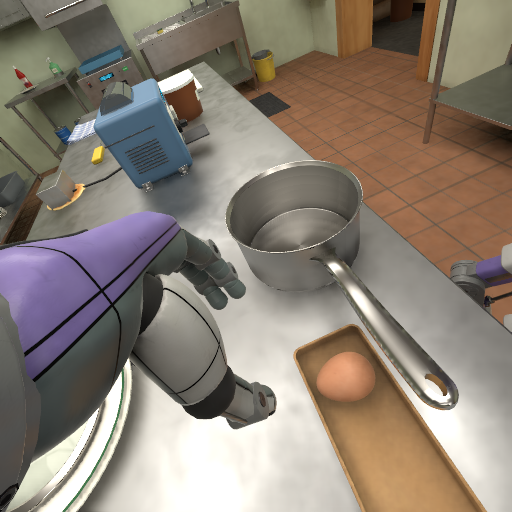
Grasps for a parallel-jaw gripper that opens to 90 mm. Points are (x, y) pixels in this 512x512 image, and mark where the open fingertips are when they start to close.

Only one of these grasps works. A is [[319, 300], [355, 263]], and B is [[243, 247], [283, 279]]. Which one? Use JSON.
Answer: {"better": "A", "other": "blocked"}

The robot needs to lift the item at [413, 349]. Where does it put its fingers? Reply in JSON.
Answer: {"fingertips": [[325, 301], [357, 273]]}

